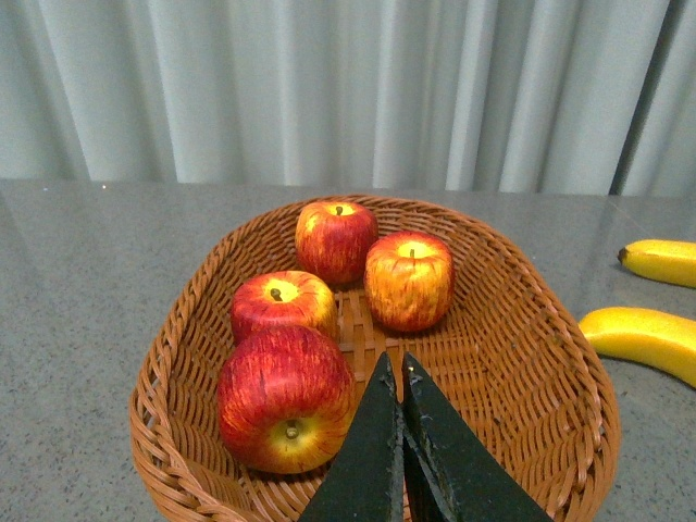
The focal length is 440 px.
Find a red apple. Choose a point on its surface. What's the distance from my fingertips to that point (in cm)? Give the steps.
Where the fingertips would meet: at (385, 359), depth ≈ 10.2 cm
Red apple: at (337, 231), depth ≈ 34.1 cm
Ahead = object depth - fingertip depth = 34.1 - 10.2 = 23.9 cm
Right of the fingertips ≈ -1.6 cm
Down from the fingertips ≈ -5.0 cm
Straight-line distance = sqrt(ahead^2 + right^2 + down^2) = sqrt(23.9^2 + (-1.6)^2 + (-5.0)^2) = 24.5 cm
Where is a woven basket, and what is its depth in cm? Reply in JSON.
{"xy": [508, 356], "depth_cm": 28.2}
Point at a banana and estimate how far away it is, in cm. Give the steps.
Location: (658, 339)
Edges: (634, 361), (652, 310)
Size in pixels = sqrt((652 - 634)^2 + (361 - 310)^2) = 54 px
Real size ≈ 4.1 cm
Distance from the camera = focal length * real size / size in pixels = 440 * 4.1 / 54 = 33.4 cm
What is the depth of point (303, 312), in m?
0.257
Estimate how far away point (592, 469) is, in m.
0.183
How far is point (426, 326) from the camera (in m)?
0.318
